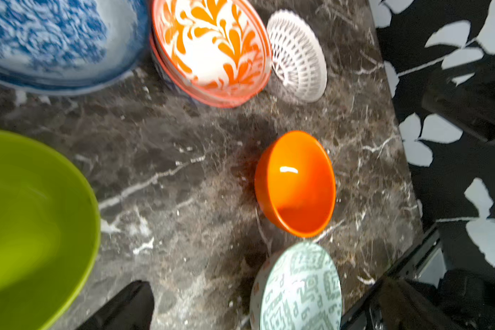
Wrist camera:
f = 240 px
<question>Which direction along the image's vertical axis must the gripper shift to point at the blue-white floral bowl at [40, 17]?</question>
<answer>up</answer>
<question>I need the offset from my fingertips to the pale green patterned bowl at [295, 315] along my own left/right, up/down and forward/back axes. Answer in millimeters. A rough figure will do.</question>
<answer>34mm right, then 197mm down, then 110mm forward</answer>
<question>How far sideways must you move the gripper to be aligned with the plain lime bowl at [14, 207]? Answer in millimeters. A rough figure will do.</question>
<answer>168mm left</answer>
